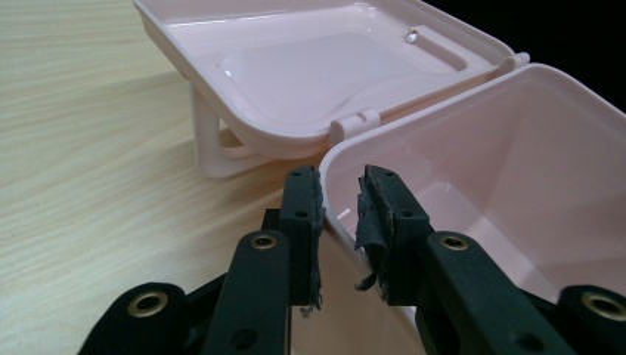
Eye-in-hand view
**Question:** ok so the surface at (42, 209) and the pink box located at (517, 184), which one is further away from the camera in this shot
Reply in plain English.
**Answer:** The pink box located at (517, 184) is the more distant one.

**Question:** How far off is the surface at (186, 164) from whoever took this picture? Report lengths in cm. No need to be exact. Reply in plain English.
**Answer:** It's about 24 cm away.

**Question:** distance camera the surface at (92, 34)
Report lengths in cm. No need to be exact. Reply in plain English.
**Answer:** Estimated at 30 cm.

